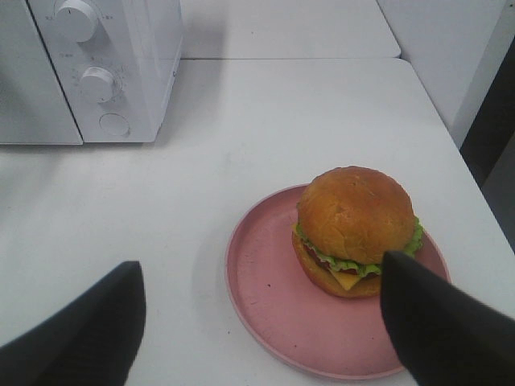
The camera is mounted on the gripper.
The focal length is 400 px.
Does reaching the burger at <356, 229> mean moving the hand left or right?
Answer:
right
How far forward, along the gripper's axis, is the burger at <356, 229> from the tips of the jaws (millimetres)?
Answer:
200
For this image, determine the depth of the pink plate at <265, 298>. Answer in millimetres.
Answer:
383
